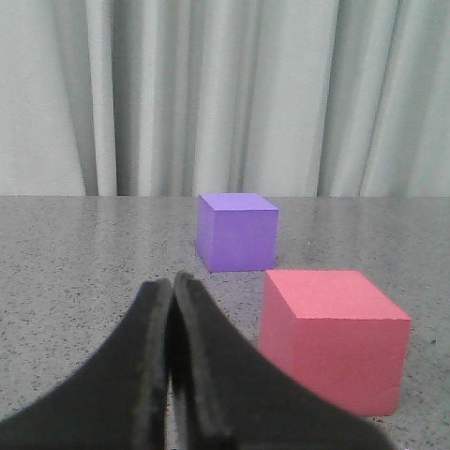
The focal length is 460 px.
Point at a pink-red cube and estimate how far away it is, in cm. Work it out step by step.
Position in the image: (333, 332)
Edge pixels: (259, 334), (406, 347)
Size in the image = √((406 − 259)² + (347 − 334)²) = 148 px
Physical size ≈ 8.2 cm
Distance = focal length × physical size / size in the image = 460 × 8.2 / 148 = 25.5 cm
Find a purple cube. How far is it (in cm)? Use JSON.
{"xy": [237, 229], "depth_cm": 41.2}
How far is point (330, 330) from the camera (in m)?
0.23
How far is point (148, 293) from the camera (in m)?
0.11
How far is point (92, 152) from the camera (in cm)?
66.3
